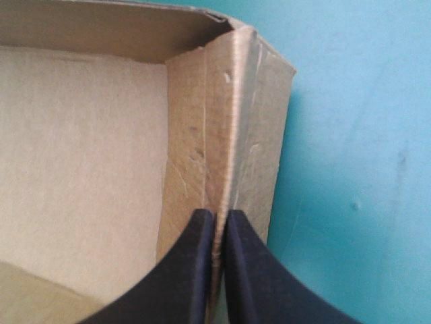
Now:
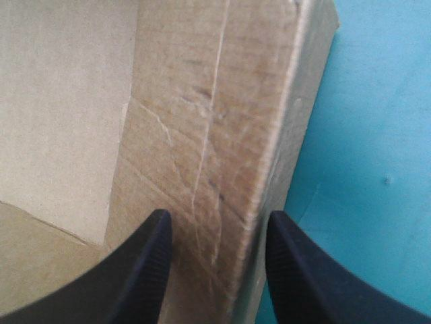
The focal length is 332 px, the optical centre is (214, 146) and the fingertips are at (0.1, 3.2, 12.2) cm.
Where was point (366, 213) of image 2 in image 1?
[340, 238]
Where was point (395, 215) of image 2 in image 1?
[366, 237]
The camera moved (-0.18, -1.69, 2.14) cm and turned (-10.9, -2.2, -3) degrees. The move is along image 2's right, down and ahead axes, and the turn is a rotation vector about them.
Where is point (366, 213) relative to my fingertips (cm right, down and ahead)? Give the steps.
Same point in image 1: (340, 238)
Lens distortion: small
Without the rotation = (340, 238) rotated by (10.9, 2.2, 3) degrees = (347, 180)
Parallax in y = 180 − 213 = -33 px
Pixels from centre = 180 − 146 = 34 px
Depth = (focal length × move down − pixels from centre × move ahead) / parallax = (332 × (-1.69) − 34 × 2.14) / (-33) = (-561.08 − 72.76) / (-33) = -633.84 / (-33) = 19.2 cm
Right of the camera = (x − centre x) × depth / focal length = (366 − 214) × 19.2 / 332 = 8.8 cm
Down from the camera = (y − centre y) × depth / focal length = (213 − 146) × 19.2 / 332 = 3.9 cm
From the fingertips = (right, down, depth) − fingertips = (8.8, 3.9, 19.2) − (0.1, 3.2, 12.2) = (8.7, 0.7, 7.0) cm
Is that point where the fingertips would close? no
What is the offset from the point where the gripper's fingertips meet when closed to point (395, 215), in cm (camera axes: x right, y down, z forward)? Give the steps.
Same point in image 1: (366, 237)
Lens distortion: small
Without the rotation = (366, 237) rotated by (10.9, 2.2, 3) degrees = (373, 181)
Parallax in y = 181 − 215 = -34 px
Pixels from centre = 181 − 146 = 35 px
Depth = (focal length × move down − pixels from centre × move ahead) / parallax = (332 × (-1.69) − 35 × 2.14) / (-34) = (-561.08 − 74.9) / (-34) = -635.98 / (-34) = 18.7 cm
Right of the camera = (x − centre x) × depth / focal length = (395 − 214) × 18.7 / 332 = 10.2 cm
Down from the camera = (y − centre y) × depth / focal length = (215 − 146) × 18.7 / 332 = 3.9 cm
From the fingertips = (right, down, depth) − fingertips = (10.2, 3.9, 18.7) − (0.1, 3.2, 12.2) = (10.1, 0.7, 6.5) cm
Is that point where the fingertips would close? no
